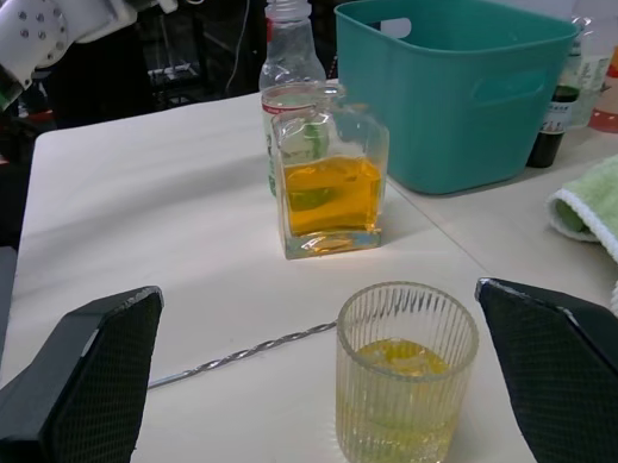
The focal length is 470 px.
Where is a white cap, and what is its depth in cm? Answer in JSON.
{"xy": [288, 4], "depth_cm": 39.2}
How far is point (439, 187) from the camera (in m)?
0.47
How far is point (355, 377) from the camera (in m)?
0.22
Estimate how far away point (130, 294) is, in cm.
8.9
